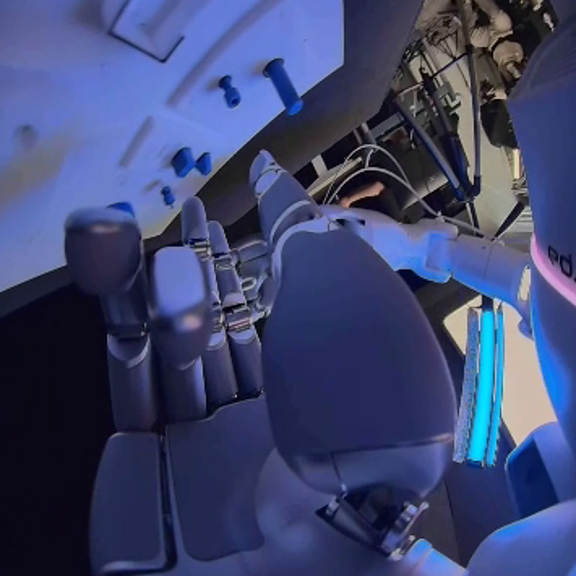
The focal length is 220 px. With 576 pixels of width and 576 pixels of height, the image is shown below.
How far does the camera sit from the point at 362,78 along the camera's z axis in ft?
0.974

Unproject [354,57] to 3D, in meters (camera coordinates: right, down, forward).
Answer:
(0.096, -0.251, 0.226)

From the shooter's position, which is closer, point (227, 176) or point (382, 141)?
point (227, 176)

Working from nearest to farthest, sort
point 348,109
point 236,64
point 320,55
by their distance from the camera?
1. point 236,64
2. point 320,55
3. point 348,109

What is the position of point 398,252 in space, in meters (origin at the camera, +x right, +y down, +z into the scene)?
(0.204, -0.050, 0.374)

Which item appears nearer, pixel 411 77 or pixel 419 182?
pixel 411 77

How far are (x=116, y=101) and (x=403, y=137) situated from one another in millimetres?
1783

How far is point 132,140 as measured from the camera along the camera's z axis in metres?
0.136

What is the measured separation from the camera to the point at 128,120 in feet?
0.385

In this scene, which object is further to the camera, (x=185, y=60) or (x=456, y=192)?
(x=456, y=192)

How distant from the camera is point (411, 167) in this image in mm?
1314

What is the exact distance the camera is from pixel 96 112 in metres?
0.089

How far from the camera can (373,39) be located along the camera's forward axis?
0.202 meters

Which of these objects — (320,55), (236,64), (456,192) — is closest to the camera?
(236,64)

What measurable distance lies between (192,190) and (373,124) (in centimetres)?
131.2

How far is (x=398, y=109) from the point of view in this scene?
509 mm

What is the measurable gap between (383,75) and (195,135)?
0.373 m

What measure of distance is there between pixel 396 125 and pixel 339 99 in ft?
4.101

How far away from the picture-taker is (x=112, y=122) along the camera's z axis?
0.350 ft

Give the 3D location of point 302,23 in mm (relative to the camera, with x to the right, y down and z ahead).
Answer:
(15, -176, 129)

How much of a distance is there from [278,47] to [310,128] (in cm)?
27.7

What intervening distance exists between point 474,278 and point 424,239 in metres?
0.144

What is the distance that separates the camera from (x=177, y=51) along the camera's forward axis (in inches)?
3.79
